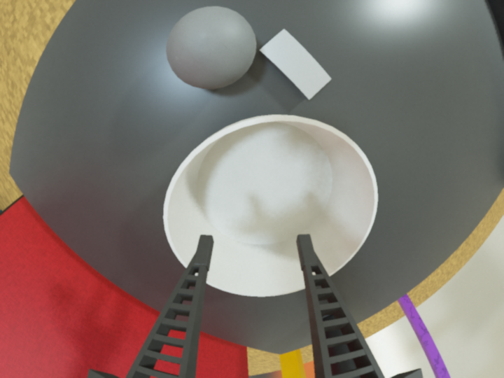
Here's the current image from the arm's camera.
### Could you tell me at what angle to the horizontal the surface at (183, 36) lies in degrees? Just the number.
23

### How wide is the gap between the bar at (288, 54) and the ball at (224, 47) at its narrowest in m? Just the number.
0.01

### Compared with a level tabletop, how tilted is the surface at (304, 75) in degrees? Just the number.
0

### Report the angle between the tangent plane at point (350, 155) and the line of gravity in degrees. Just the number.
6

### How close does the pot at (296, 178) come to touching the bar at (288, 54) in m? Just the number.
0.02

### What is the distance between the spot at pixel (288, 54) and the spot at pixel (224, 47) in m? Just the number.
0.07

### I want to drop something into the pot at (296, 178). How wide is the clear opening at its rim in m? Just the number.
0.17

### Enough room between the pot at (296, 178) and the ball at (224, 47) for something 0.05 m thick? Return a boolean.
False

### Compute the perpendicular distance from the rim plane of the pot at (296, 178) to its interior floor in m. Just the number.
0.07

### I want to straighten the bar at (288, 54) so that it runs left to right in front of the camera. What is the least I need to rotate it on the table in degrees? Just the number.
44

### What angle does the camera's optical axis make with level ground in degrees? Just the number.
63

